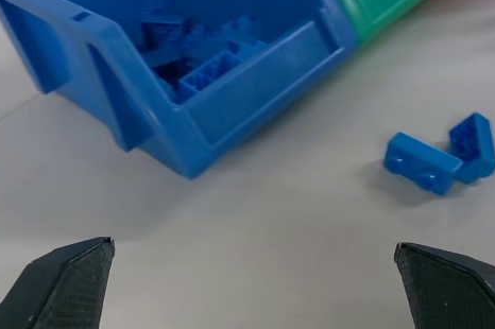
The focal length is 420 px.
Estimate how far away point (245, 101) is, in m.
0.191
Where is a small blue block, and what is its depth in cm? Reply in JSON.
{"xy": [411, 158], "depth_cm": 18.9}
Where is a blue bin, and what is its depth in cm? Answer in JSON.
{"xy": [185, 59], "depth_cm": 25.7}
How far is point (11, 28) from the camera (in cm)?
22.7
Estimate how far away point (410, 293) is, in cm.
9.7
